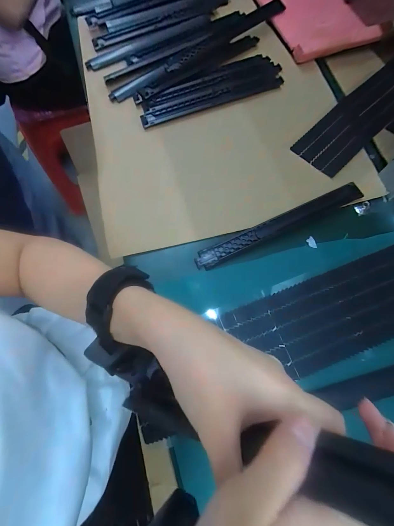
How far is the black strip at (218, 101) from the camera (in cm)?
40.5
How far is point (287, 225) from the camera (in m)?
0.327
